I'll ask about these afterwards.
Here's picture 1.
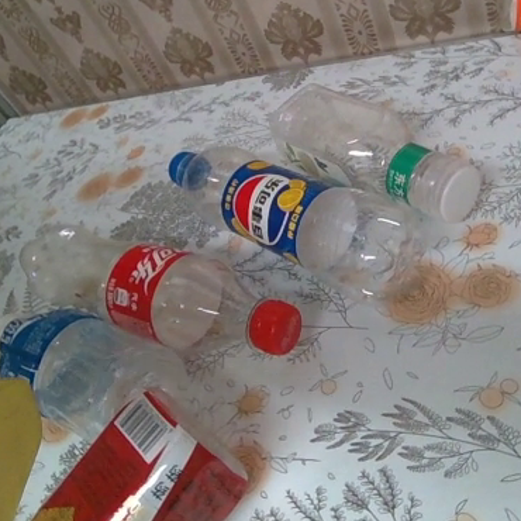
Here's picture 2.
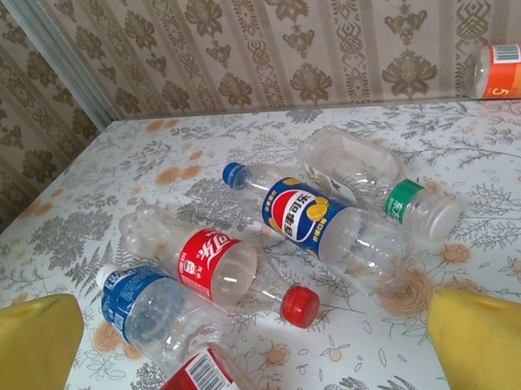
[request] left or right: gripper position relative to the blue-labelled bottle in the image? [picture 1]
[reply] left
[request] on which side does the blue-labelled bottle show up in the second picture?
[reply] right
